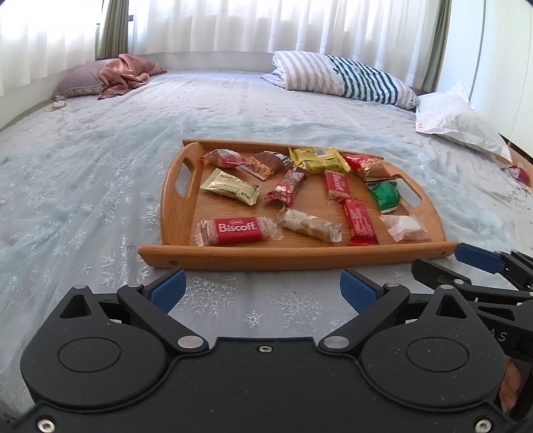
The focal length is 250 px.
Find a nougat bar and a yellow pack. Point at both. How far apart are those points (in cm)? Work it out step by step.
Nougat bar: pixel (309, 224), depth ≈ 26.0 cm
Yellow pack: pixel (318, 160), depth ≈ 38.7 cm
Difference in the image plane ≈ 10.3 cm
Depth difference = 38.7 - 26.0 = 12.7 cm
Total distance = √(difference in the image plane² + depth difference²) = √(10.3² + 12.7²) = 16.4 cm
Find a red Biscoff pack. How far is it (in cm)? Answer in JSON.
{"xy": [237, 230], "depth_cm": 24.8}
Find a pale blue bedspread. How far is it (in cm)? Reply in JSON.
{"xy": [83, 186], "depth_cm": 28.6}
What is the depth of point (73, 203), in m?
0.257
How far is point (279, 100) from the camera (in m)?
0.838
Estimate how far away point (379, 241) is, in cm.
27.5
